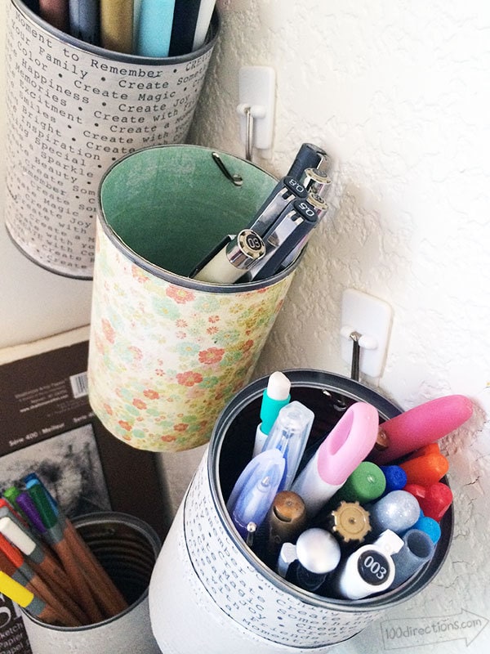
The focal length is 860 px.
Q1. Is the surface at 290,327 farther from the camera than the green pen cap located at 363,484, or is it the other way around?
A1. the surface at 290,327

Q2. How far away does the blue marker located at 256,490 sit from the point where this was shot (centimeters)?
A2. 27.1 centimeters

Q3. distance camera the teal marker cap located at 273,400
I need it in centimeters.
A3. 27.3 centimeters

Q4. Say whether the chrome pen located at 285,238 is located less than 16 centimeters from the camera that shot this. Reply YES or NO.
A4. NO

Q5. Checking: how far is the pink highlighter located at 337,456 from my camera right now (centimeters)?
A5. 25.9 centimeters

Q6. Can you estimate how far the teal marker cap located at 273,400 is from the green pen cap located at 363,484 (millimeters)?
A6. 38 millimeters

